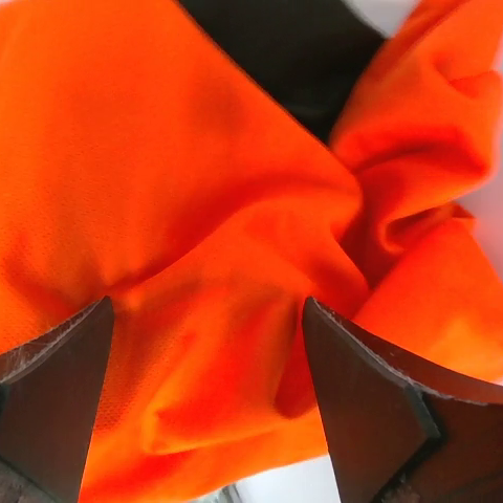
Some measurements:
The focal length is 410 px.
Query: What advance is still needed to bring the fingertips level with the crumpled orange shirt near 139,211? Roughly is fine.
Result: About 1 inch along the axis.
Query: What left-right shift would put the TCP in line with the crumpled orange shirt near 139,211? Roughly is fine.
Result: 1 inch to the left, more or less.
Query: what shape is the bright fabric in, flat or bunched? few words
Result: bunched up with loose folds
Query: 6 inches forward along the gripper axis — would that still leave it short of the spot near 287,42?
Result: No.
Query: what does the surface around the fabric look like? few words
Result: pale, whitish surface
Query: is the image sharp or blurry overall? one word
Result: Blurry
